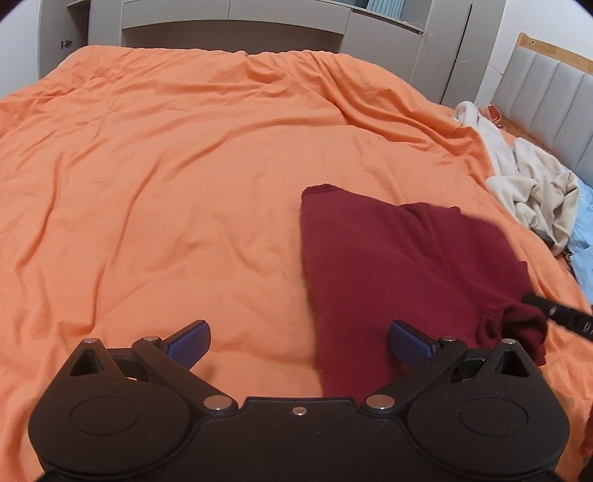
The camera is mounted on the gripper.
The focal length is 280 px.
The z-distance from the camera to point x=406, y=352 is 122 mm.
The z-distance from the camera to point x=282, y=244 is 293 mm.
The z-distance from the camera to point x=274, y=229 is 307 mm.
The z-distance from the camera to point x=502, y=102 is 953 mm.
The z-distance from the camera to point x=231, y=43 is 1318 mm.
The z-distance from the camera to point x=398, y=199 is 392 mm.
